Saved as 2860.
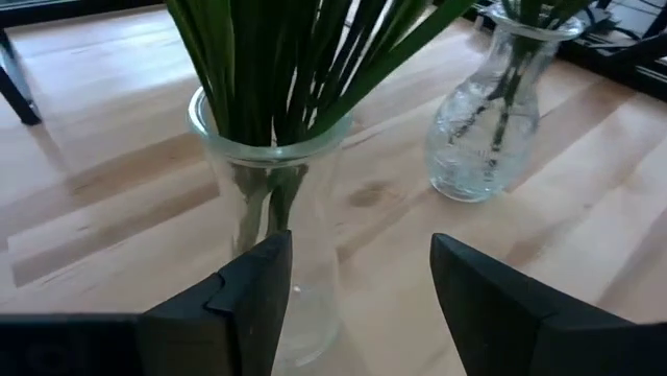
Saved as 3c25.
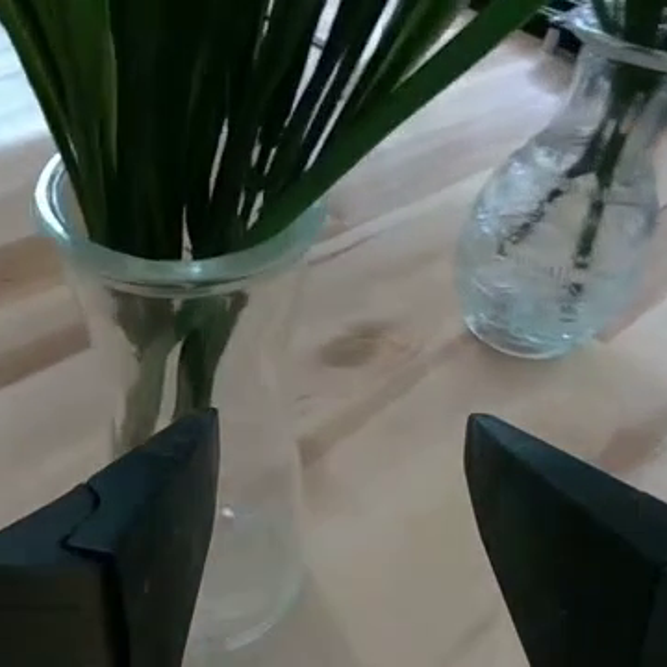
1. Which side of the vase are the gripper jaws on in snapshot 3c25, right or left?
left
